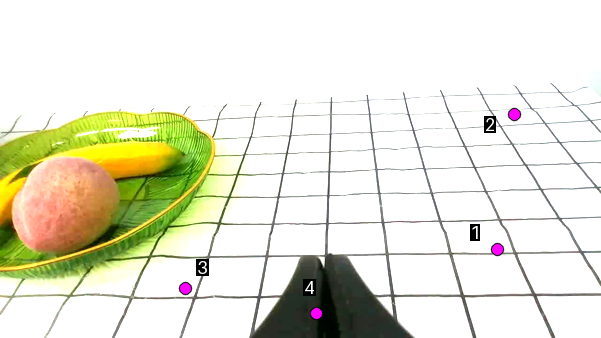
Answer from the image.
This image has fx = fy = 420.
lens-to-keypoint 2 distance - 51.5 centimetres
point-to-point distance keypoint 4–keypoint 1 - 29.3 centimetres
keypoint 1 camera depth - 33.6 centimetres
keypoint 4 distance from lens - 8.5 centimetres
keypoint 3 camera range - 32.4 centimetres
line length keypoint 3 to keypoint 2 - 42.1 centimetres
